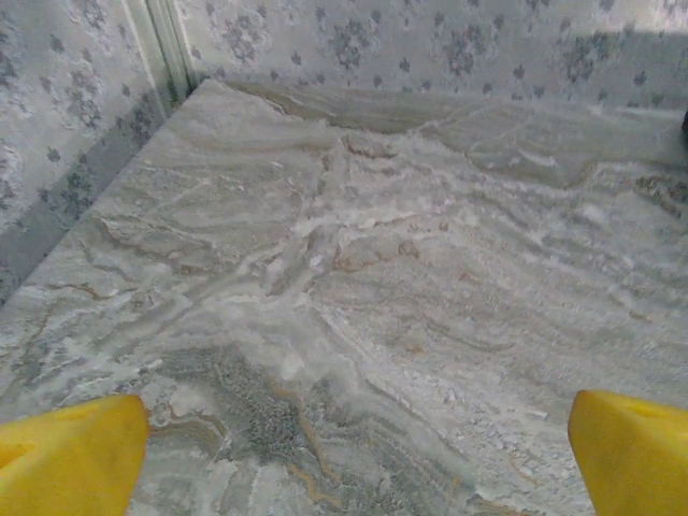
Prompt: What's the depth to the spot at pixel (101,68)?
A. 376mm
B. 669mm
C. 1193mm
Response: A.

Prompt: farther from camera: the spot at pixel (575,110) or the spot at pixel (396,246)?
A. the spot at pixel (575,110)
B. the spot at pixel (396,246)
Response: A.

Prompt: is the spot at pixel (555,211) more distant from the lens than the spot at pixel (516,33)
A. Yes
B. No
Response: B.

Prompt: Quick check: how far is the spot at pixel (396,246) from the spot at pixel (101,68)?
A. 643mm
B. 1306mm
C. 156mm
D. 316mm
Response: D.

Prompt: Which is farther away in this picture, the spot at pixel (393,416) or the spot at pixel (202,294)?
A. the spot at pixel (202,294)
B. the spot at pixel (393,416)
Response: A.

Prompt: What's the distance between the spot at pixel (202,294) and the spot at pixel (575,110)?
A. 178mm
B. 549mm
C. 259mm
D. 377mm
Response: D.

